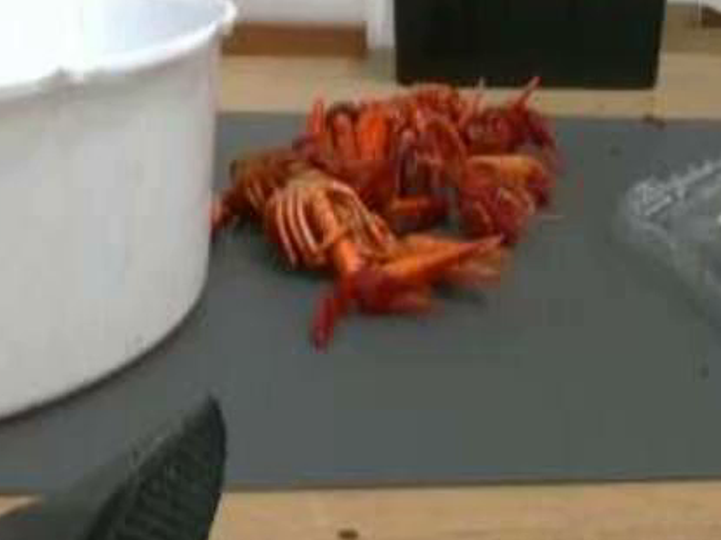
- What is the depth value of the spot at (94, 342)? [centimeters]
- 31.5 cm
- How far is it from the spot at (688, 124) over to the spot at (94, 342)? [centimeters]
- 46.7 cm
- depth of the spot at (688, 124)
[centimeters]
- 61.5 cm
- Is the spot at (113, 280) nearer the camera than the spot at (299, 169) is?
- yes
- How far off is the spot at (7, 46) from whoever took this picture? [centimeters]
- 45.3 cm
